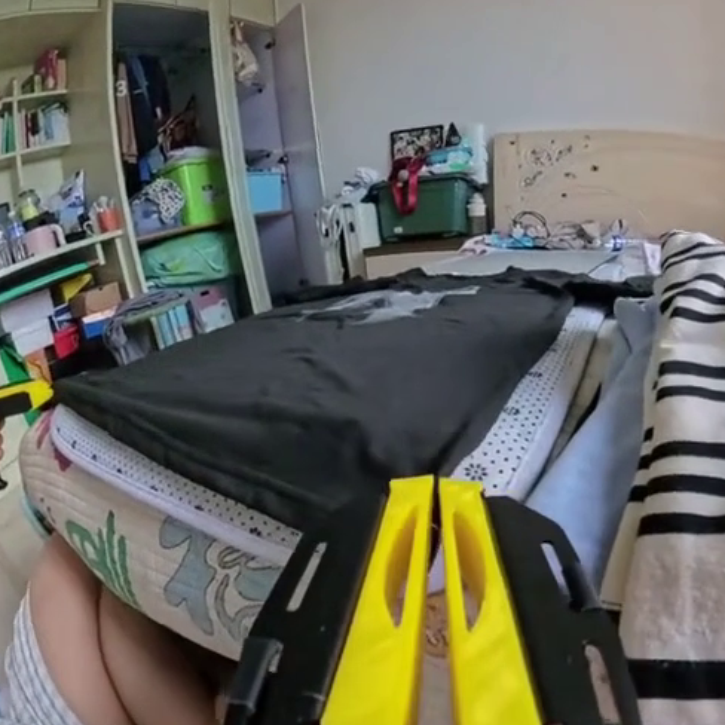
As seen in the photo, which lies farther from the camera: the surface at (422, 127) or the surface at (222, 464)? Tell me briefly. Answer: The surface at (422, 127), it's more distant.
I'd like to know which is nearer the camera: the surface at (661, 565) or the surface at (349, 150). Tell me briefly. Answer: I'd say the surface at (661, 565).
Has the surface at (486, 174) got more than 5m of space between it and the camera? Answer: No
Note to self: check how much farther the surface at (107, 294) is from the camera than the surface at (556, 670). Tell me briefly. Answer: About 2.24m.
